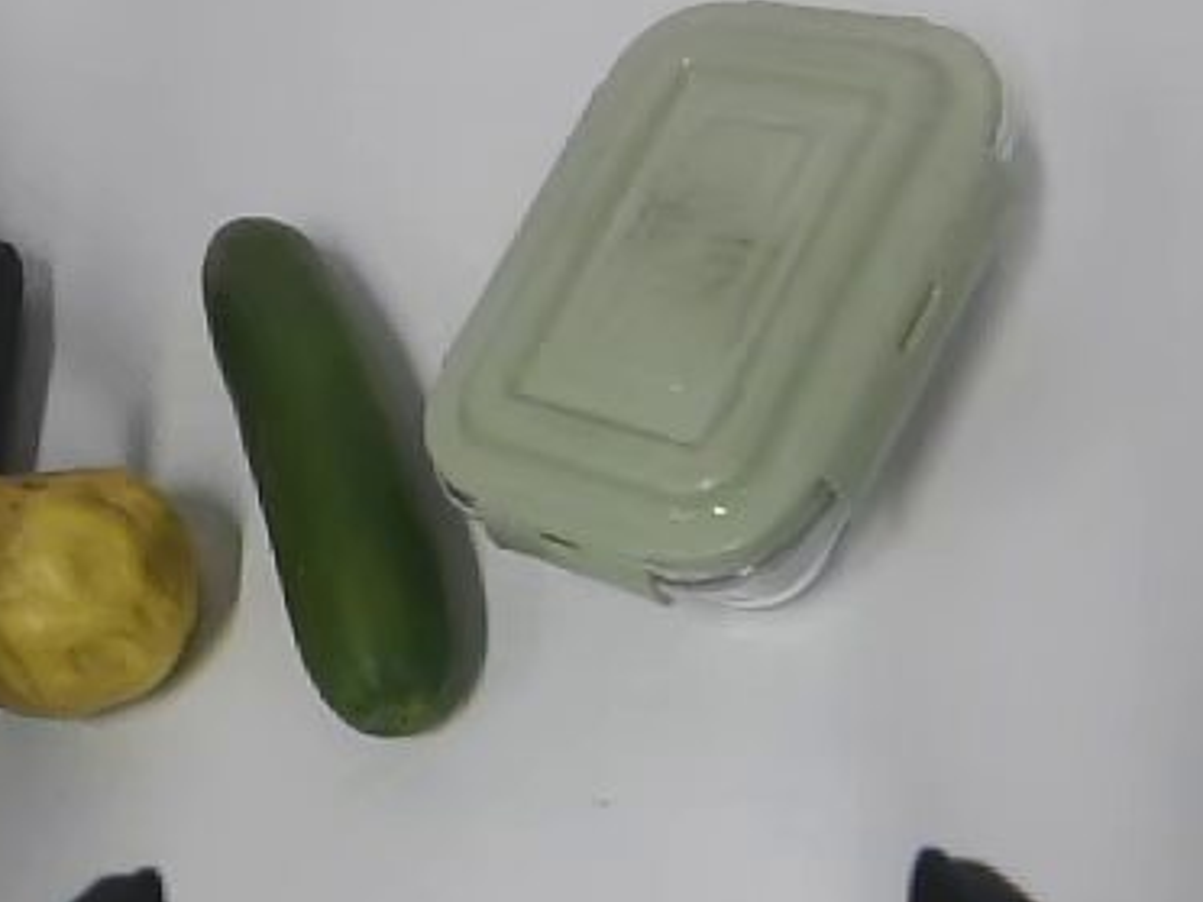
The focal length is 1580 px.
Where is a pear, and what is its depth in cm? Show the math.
Pixel: (53, 580)
Edge pixels: (27, 714), (51, 473)
Size in the image = √((51 − 27)² + (714 − 473)²) = 242 px
Real size ≈ 6.3 cm
Depth = focal length × real size ÷ size in the image = 1580 × 6.3 ÷ 242 = 41.1 cm
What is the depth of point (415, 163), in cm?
48.2
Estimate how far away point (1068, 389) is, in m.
0.37
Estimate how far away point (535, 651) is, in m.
0.40
